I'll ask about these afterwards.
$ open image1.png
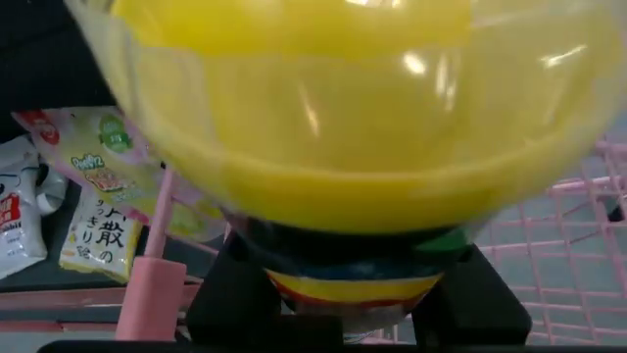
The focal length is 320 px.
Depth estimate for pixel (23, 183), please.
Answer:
499 mm
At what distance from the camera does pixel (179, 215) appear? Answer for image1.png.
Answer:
352 mm
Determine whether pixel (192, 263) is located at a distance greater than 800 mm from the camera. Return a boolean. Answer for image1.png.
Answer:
false
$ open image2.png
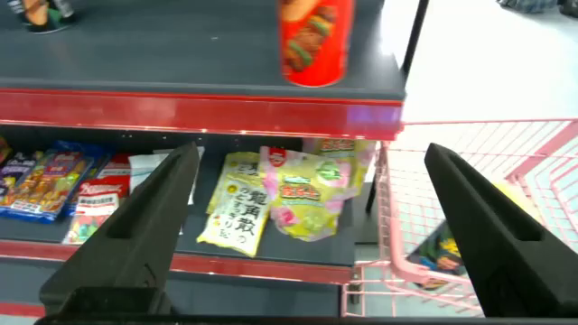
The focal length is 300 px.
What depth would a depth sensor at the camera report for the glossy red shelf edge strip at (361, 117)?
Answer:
289 mm
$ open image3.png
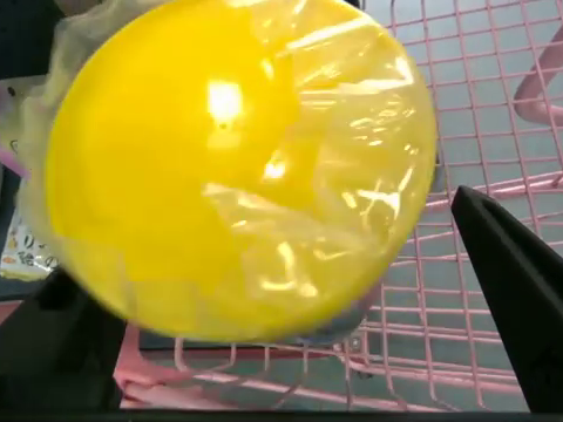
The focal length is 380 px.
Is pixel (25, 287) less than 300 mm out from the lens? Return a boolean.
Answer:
false
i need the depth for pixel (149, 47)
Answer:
68 mm
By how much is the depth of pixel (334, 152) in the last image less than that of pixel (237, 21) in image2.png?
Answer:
358 mm
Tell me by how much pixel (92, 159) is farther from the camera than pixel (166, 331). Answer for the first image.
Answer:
134 mm
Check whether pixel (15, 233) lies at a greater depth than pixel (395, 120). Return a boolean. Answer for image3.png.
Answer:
true
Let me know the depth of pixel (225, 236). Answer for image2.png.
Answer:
624 mm
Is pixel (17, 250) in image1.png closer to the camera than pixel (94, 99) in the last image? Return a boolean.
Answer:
false
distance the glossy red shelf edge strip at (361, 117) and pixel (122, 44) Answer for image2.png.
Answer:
315 mm
